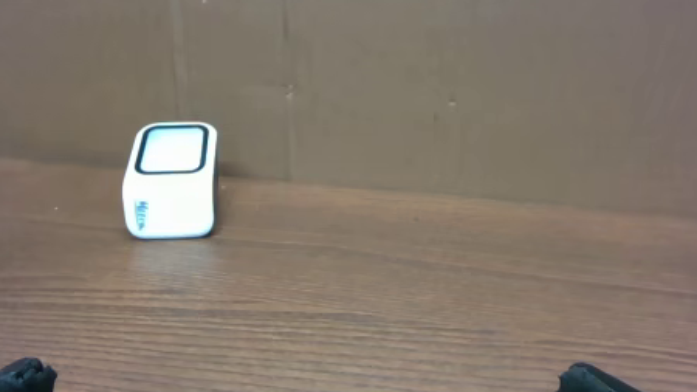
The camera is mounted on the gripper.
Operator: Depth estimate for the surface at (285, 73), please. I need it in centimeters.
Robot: 59.9 cm
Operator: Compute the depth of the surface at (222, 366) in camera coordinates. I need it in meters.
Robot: 0.347 m
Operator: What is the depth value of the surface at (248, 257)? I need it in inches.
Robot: 18.9 in
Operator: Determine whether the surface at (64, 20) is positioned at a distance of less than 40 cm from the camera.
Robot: no
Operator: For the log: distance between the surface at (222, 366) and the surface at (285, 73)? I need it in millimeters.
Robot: 367 mm
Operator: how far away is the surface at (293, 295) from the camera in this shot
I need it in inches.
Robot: 16.9 in
